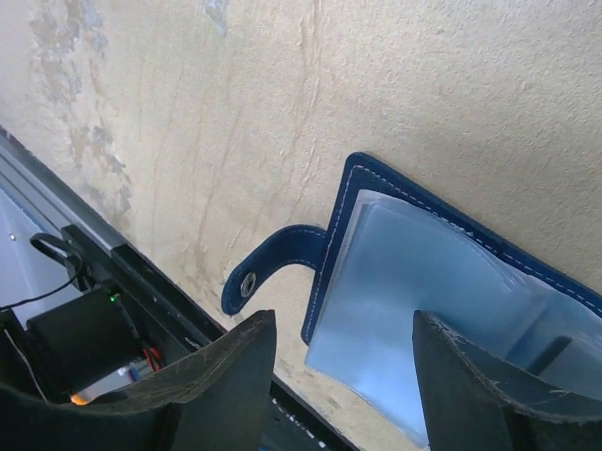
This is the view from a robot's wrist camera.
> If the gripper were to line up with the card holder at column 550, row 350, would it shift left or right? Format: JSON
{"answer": "right"}
